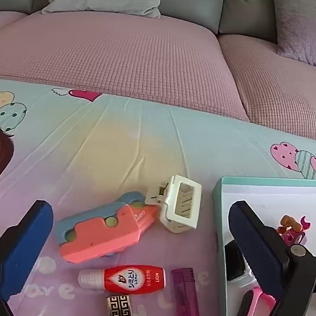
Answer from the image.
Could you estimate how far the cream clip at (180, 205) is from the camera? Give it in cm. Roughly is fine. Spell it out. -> Twenty-two centimetres.
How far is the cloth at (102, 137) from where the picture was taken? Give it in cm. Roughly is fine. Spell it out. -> Twenty-nine centimetres.
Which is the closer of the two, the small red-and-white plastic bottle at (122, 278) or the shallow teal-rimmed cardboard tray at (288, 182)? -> The small red-and-white plastic bottle.
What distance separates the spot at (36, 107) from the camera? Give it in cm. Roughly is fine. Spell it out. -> Thirty centimetres.
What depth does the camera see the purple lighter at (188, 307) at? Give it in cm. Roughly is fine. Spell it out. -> Seventeen centimetres.
